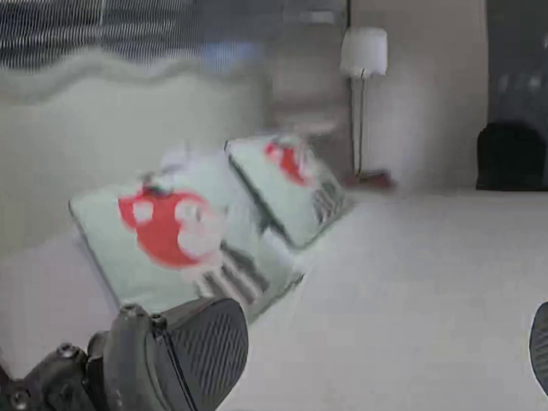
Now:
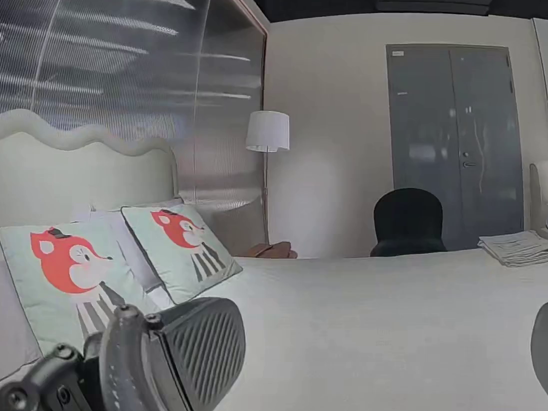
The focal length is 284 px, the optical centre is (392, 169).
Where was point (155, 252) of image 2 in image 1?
[271, 193]
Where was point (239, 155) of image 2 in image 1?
[329, 77]
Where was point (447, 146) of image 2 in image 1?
[543, 81]
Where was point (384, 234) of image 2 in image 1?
[486, 167]
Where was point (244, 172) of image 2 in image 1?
[334, 96]
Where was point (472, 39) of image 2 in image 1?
out of view
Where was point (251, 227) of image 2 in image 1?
[340, 151]
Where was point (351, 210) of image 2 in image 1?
[443, 137]
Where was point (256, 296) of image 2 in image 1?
[386, 237]
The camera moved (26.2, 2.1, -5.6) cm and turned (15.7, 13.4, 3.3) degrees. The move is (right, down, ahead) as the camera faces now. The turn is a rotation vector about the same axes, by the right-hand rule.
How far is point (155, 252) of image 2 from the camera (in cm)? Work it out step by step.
Same point in image 1: (271, 193)
Lens distortion: too large to triangulate
Depth by eye ~ 71.2 cm
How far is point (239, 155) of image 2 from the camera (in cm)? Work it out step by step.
Same point in image 1: (329, 77)
Lens distortion: too large to triangulate
Depth by eye ~ 227.0 cm
